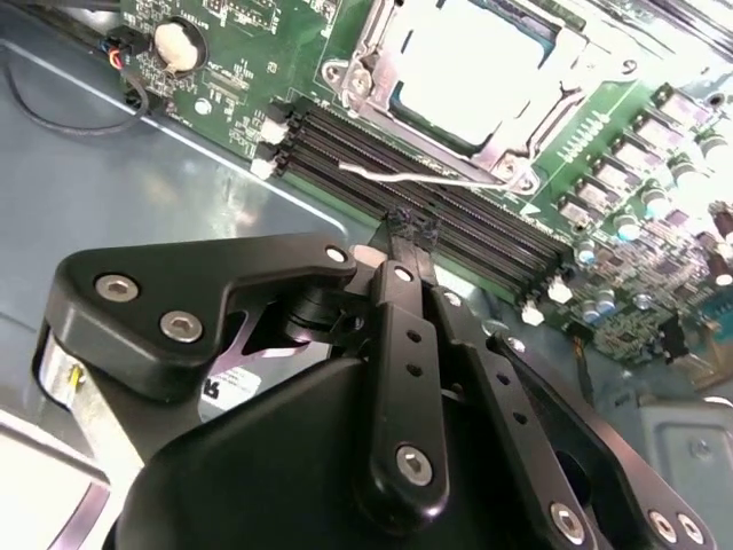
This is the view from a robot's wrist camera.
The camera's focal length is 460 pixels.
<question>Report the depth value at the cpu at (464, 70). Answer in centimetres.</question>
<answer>Approx. 16.4 centimetres</answer>
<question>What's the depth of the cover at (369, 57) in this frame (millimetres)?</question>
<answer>Approx. 173 millimetres</answer>
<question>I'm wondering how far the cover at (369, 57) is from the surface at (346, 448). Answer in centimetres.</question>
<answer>Approx. 15.1 centimetres</answer>
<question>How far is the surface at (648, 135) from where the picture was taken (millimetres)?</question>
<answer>Approx. 162 millimetres</answer>
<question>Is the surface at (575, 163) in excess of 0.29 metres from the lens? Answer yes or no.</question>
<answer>No</answer>
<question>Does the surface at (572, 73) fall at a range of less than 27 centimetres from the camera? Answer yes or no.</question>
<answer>Yes</answer>
